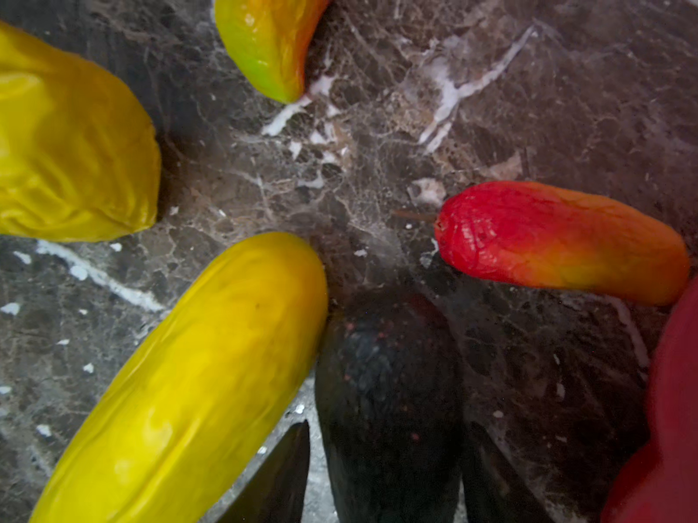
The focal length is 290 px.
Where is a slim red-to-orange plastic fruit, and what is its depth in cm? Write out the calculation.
Position in the image: (521, 233)
Endpoints: (556, 288), (570, 190)
Apparent size = √((570 − 556)² + (288 − 190)²) = 99 px
Physical size ≈ 3.3 cm
Depth = focal length × physical size ÷ apparent size = 290 × 3.3 ÷ 99 = 9.7 cm
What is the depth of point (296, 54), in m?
0.12
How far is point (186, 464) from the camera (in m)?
0.08
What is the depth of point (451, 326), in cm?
13.1
